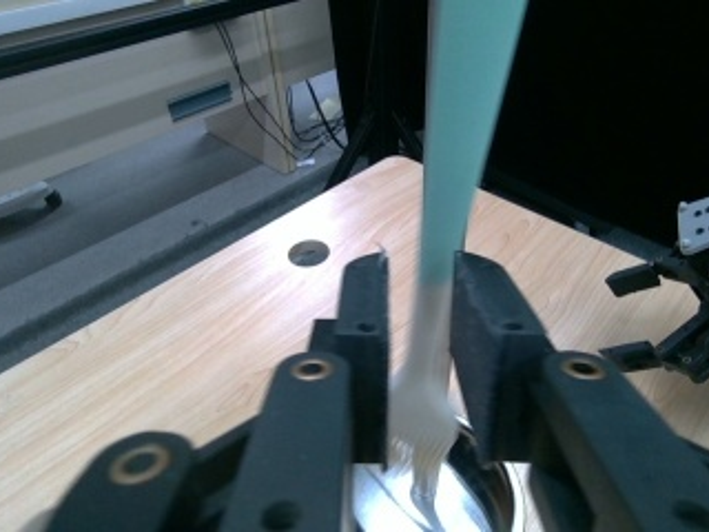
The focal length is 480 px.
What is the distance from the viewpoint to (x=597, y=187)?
1.011 metres

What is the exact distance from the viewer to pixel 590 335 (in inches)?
18.06

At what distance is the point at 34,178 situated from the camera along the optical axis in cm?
126.2

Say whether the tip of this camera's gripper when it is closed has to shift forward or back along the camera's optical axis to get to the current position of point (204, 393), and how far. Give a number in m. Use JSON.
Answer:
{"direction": "forward", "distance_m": 0.325}

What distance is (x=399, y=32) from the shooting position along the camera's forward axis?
4.365 feet

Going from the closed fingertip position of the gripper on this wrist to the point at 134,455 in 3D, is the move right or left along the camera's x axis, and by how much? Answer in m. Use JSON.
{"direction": "left", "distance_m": 0.039}

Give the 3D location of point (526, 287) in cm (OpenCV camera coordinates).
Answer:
(18.5, 2.3, 51.3)

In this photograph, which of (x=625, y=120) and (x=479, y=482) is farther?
(x=625, y=120)

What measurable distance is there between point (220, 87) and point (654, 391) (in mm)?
1450

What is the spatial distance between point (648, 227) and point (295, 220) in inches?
29.94

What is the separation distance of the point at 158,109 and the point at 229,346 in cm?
115.6

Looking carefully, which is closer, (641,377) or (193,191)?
(641,377)

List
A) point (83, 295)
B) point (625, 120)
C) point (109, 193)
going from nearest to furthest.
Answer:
point (625, 120) < point (83, 295) < point (109, 193)

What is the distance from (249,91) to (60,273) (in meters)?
0.807

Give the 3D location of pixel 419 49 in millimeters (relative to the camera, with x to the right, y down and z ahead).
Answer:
(182, -598, 1322)

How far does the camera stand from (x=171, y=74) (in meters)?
1.380

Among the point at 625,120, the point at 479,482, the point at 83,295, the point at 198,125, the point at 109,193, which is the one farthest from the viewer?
the point at 198,125

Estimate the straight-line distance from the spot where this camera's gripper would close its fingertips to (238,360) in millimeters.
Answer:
381

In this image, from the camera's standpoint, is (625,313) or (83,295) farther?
(83,295)

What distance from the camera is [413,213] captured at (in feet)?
2.049

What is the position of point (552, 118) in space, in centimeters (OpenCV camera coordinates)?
(42.3, -31.4, 100.8)

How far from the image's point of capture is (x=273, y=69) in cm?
159.4

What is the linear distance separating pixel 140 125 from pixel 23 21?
0.365 metres

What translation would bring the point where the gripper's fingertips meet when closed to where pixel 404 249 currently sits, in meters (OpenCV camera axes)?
(0.046, -0.027, 0.459)

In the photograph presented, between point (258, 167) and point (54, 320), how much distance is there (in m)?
0.878

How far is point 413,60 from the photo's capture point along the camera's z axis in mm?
1364

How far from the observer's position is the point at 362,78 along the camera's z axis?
4.786 feet
